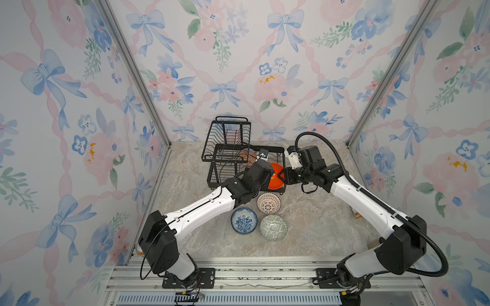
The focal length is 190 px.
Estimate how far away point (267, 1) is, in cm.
72.6
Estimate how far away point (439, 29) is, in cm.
69.8
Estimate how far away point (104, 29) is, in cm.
73.0
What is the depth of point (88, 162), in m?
0.630
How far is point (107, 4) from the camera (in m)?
0.703
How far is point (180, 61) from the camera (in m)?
0.877
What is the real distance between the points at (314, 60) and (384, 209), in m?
0.722
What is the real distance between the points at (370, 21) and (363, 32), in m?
0.042
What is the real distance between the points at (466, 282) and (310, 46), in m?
1.003
